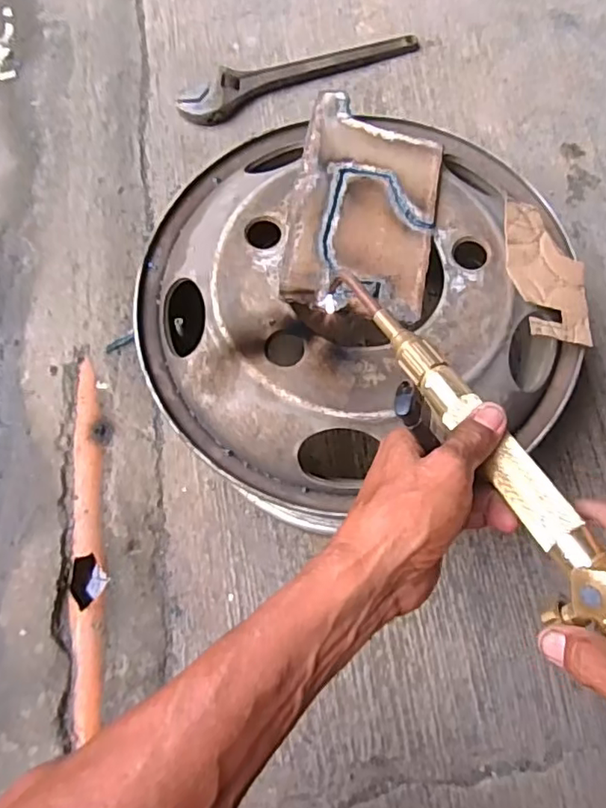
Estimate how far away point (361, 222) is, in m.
0.55
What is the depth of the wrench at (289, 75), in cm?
87.8
